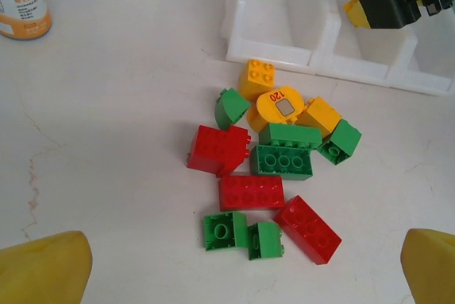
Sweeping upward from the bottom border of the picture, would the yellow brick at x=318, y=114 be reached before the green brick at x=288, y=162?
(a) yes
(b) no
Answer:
b
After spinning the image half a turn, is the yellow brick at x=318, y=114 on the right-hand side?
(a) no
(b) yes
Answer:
a
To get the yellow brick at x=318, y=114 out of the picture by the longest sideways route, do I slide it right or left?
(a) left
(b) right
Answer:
a
